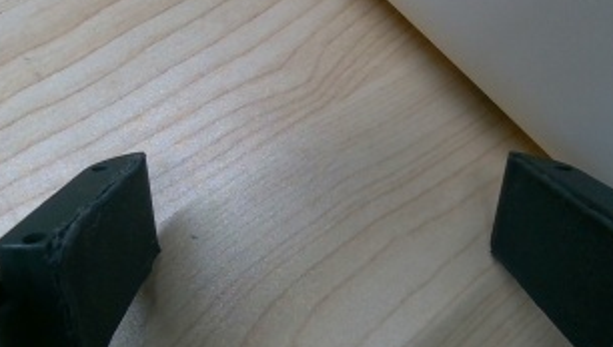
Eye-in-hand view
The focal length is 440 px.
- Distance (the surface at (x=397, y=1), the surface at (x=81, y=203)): 97 millimetres
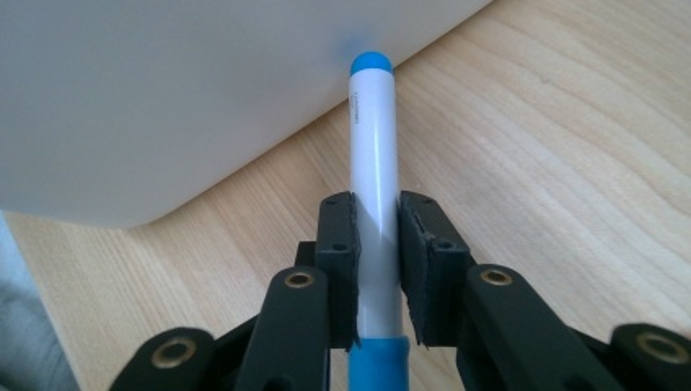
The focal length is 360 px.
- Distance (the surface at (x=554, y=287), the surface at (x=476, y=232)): 35 millimetres
